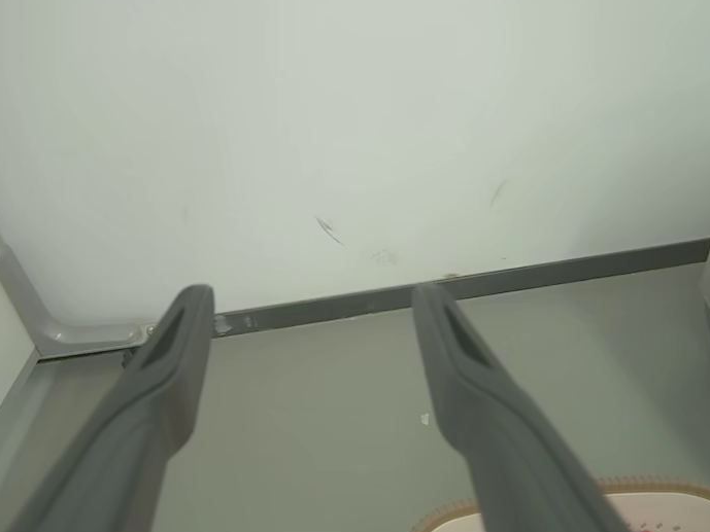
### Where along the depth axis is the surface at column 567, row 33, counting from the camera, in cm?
63.7cm

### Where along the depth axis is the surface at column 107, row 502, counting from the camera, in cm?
6.4cm

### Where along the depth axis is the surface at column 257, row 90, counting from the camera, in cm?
63.0cm

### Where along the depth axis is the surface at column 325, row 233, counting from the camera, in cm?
76.2cm

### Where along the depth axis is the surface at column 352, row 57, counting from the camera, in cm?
62.2cm

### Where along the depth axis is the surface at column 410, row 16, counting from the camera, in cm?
60.4cm

